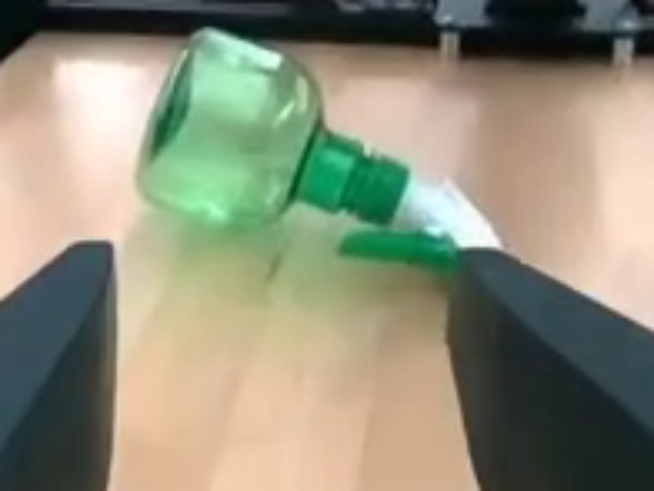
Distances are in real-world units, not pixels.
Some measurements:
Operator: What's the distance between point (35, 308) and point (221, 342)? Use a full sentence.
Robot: The distance separating point (35, 308) and point (221, 342) is roughly 352 mm.
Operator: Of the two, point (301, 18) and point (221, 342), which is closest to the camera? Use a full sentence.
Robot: In the depth comparison of point (301, 18) and point (221, 342), the closer one is point (221, 342).
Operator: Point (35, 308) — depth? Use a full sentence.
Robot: The z-distance from the camera to point (35, 308) is 87 mm.
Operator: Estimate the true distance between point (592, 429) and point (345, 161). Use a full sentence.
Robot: The Euclidean distance from point (592, 429) to point (345, 161) measures 407 mm.
